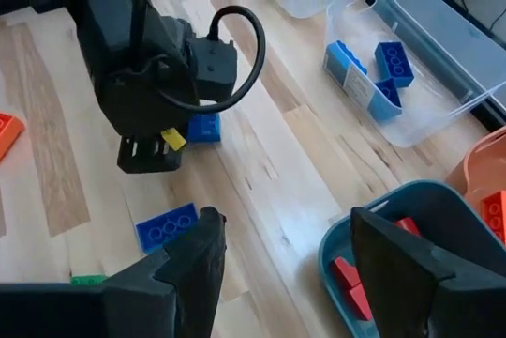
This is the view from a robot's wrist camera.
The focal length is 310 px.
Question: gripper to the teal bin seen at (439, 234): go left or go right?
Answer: Right.

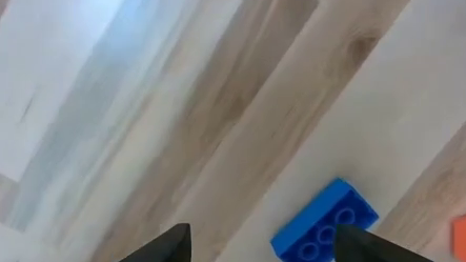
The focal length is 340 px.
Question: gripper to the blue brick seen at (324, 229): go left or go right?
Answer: Right.

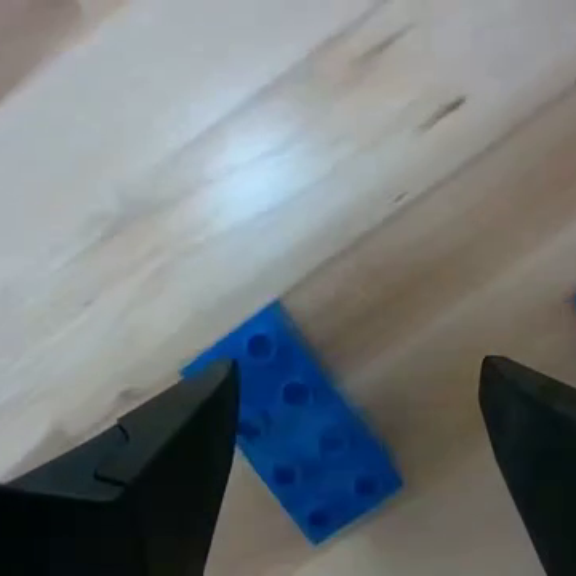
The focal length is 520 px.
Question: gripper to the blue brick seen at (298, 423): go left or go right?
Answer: Left.

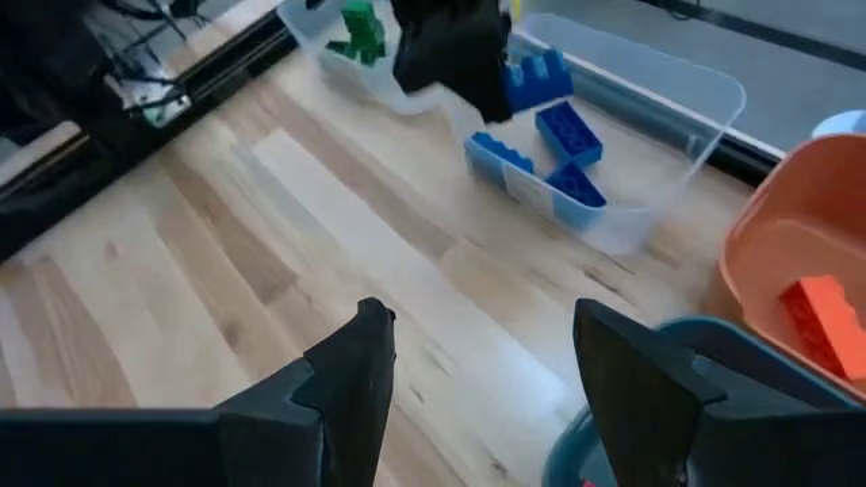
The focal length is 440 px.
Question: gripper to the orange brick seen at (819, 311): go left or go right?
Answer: Right.

